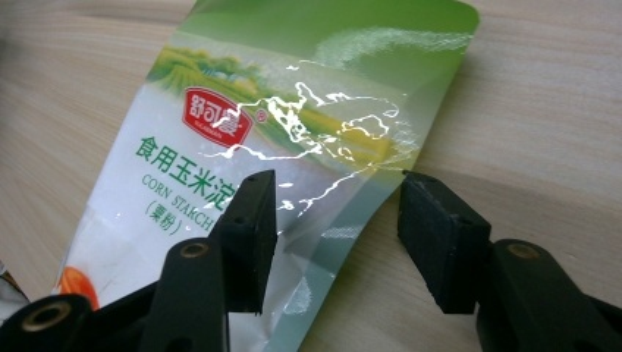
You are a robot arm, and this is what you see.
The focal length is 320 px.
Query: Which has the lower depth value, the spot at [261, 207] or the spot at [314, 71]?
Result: the spot at [261, 207]
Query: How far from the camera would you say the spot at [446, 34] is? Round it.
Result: roughly 9 cm
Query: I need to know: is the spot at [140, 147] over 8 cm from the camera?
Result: yes
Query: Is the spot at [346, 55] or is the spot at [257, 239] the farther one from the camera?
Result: the spot at [346, 55]
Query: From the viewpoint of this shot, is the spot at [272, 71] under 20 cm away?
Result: yes
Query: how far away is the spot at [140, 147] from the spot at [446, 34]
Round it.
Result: roughly 13 cm
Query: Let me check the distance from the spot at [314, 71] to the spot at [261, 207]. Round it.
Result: roughly 5 cm
